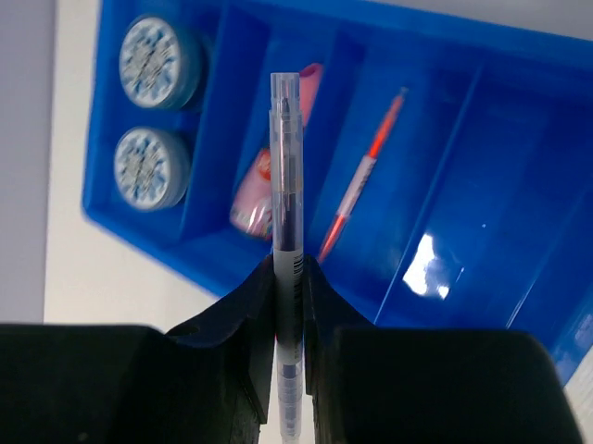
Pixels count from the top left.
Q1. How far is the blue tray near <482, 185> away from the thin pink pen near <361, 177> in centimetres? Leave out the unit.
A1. 8.1

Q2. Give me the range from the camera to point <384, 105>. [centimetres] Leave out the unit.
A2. 25.8

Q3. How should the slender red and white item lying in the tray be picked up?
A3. Grasp it gently across its middle.

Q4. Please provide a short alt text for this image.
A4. A robot's view of a blue compartmented tray containing several small items.

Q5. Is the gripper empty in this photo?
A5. No, it is not.

